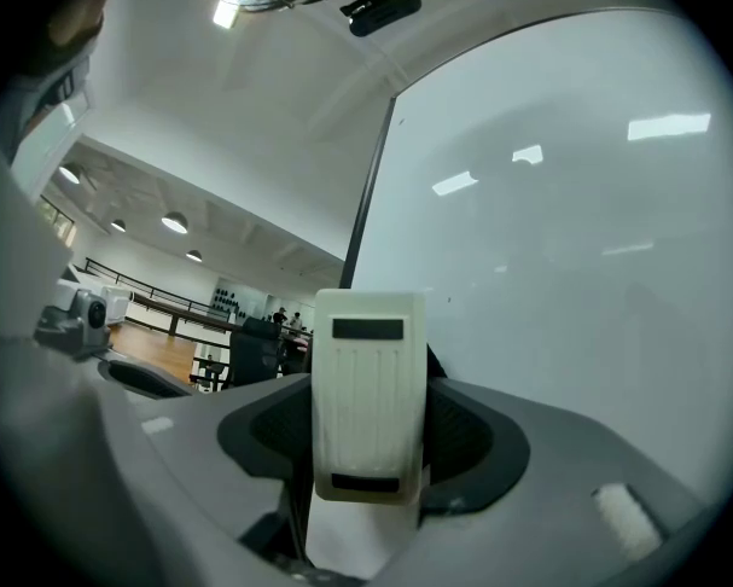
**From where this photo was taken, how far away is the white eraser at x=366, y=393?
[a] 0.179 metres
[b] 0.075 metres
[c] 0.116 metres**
b

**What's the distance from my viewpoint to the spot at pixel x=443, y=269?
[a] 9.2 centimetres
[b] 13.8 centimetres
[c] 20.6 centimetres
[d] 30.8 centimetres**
b

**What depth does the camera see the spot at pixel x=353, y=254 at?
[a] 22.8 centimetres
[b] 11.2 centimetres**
a

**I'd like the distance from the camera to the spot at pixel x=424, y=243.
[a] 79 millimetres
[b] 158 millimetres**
b

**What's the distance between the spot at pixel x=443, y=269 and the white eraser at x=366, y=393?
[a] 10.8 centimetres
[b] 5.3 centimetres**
a

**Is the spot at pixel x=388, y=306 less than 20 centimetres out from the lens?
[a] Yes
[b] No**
a

